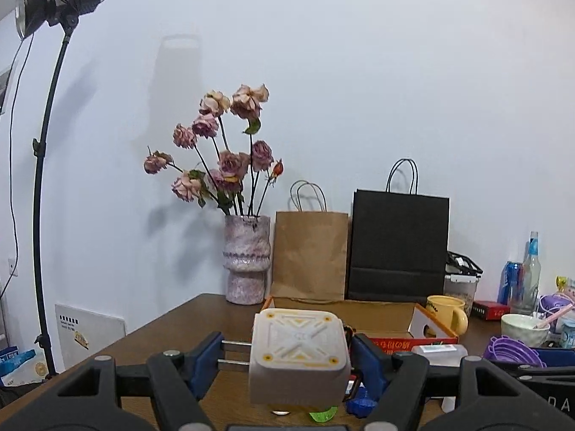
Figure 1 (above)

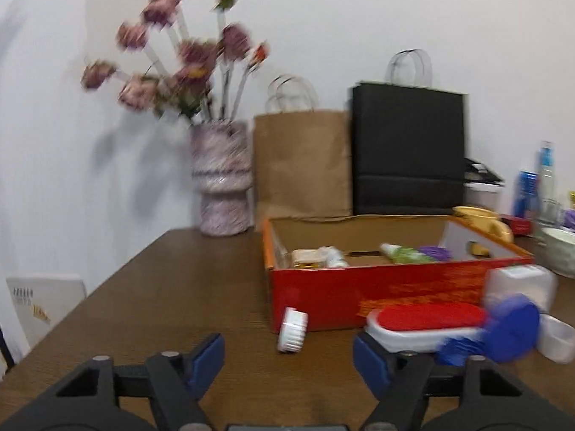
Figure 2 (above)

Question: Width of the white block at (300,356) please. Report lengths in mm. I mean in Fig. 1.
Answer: ~39mm

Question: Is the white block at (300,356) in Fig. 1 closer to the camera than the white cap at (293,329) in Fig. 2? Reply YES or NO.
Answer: YES

